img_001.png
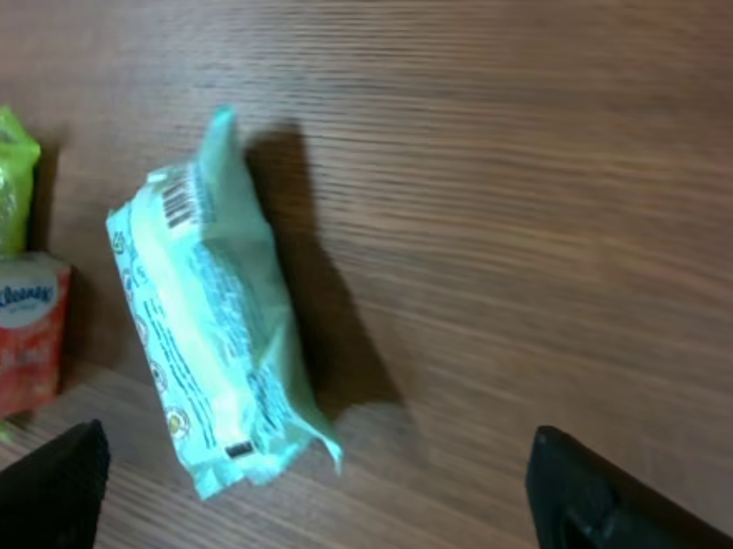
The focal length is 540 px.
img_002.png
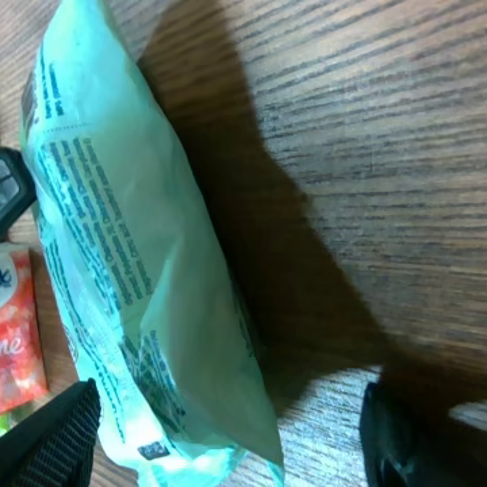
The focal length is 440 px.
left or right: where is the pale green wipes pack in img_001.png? Left
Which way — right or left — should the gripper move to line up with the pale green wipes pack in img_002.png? Left
